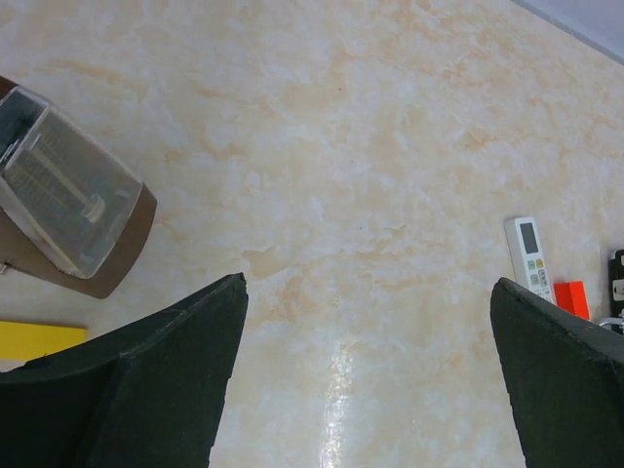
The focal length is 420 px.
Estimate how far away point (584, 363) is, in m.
0.084
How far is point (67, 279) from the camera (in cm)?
29.0
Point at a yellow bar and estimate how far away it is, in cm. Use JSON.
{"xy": [13, 337], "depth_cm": 29.2}
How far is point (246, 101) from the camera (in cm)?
41.4
